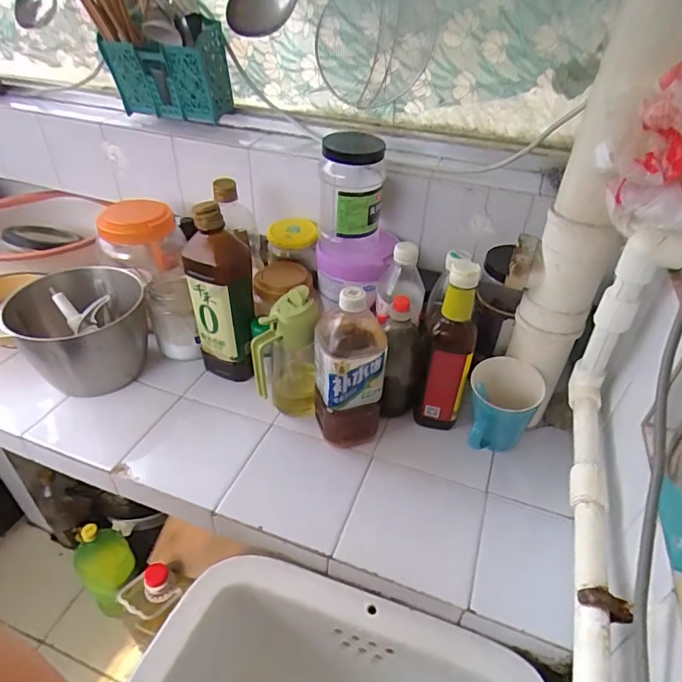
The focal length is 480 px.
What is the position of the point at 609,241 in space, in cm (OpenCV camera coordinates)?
(28.2, -10.5, 50.3)

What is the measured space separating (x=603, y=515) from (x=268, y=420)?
1.393 ft

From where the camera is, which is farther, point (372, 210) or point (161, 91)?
point (161, 91)

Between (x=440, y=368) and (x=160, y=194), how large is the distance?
24.83 inches

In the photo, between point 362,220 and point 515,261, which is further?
point 362,220

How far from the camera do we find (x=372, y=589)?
0.535 metres

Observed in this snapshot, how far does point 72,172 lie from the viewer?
0.953 m

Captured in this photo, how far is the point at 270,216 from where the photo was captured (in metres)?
0.892

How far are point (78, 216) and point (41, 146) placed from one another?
0.483ft

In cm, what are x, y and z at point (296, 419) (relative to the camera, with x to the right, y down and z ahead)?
(-6.5, 11.4, 70.3)

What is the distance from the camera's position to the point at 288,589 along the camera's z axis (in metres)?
0.534

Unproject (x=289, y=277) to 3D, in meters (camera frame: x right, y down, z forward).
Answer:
(-0.075, -0.093, 0.703)

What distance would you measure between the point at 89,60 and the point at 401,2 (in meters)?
0.617

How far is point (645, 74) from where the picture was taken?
397 mm

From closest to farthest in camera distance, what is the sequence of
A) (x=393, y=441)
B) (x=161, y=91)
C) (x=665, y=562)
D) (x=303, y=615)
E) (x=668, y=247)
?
(x=665, y=562) < (x=668, y=247) < (x=303, y=615) < (x=393, y=441) < (x=161, y=91)

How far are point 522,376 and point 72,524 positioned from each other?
1136 mm

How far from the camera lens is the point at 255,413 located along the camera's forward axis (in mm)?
698

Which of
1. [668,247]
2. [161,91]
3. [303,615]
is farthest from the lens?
[161,91]

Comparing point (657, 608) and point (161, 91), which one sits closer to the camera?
point (657, 608)

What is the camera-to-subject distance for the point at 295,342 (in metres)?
0.614

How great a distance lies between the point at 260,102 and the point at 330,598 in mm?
773

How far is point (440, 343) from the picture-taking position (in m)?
0.595

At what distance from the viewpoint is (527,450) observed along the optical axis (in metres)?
0.676
